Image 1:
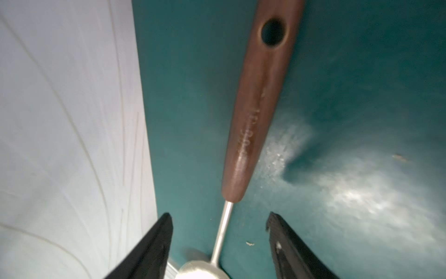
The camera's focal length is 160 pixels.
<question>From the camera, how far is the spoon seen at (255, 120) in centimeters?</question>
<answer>~7.9 cm</answer>
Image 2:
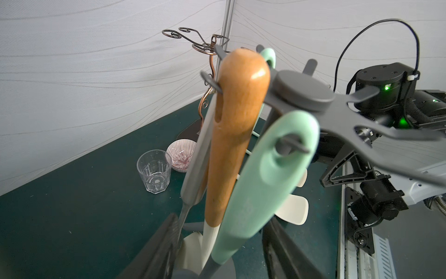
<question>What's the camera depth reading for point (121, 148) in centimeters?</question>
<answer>~51.6 cm</answer>
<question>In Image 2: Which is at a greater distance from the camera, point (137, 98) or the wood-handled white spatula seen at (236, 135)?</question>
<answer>Point (137, 98)</answer>
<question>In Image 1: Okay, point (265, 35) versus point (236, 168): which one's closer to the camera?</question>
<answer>Point (265, 35)</answer>
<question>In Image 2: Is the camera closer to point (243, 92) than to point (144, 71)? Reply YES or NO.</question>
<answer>YES</answer>
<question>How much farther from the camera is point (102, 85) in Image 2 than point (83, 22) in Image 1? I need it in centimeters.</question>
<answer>32.7 cm</answer>
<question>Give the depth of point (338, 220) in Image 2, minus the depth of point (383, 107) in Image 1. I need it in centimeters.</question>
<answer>40.6 cm</answer>
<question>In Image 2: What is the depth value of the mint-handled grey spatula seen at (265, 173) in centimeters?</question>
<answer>~5.3 cm</answer>
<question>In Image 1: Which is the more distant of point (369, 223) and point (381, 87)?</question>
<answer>Point (369, 223)</answer>
